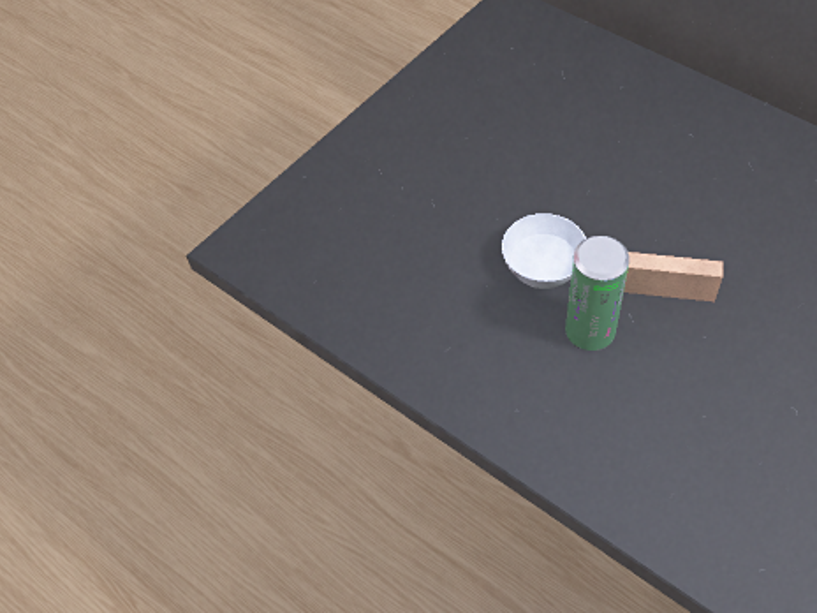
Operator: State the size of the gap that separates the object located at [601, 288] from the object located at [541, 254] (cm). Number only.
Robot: 3
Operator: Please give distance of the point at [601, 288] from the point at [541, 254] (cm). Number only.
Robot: 17
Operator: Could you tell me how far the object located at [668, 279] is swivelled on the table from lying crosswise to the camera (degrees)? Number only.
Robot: 10
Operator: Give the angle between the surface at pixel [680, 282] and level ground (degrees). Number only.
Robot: 90
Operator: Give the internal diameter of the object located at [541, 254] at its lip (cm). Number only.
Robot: 9
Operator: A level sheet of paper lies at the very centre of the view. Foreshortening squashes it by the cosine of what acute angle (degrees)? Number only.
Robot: 35
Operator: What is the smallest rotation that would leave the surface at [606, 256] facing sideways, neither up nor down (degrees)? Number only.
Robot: 90
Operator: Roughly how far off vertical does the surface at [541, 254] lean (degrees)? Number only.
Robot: 90
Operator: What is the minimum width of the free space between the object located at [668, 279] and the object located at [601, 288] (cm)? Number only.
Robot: 3
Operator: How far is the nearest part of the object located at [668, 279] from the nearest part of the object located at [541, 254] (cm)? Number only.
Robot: 2
